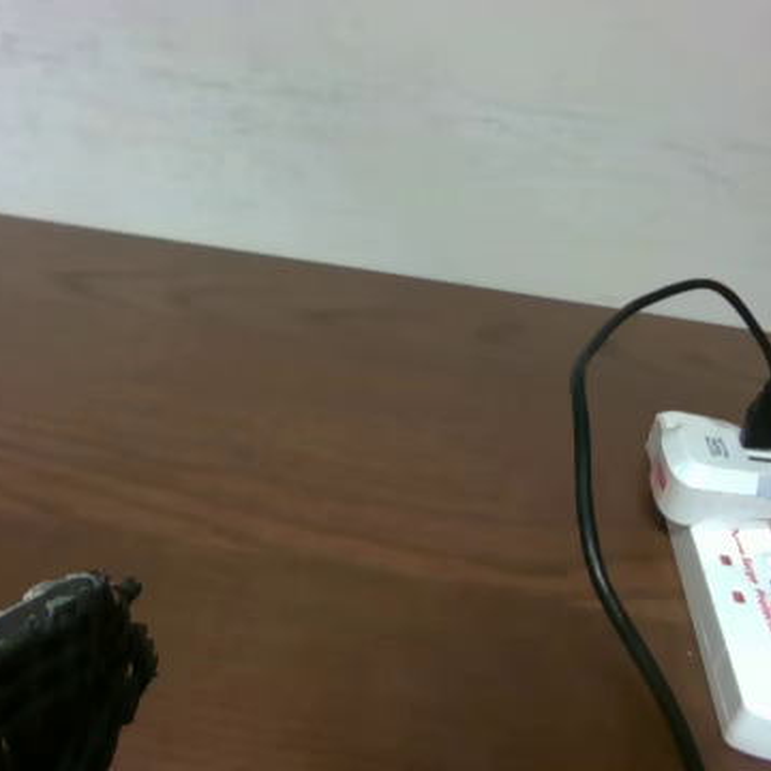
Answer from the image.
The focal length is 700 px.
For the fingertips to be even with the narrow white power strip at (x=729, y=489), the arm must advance 21.8 centimeters.
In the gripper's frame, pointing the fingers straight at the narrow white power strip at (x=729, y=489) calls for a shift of 13.2 centimeters to the right and 11.8 centimeters down.
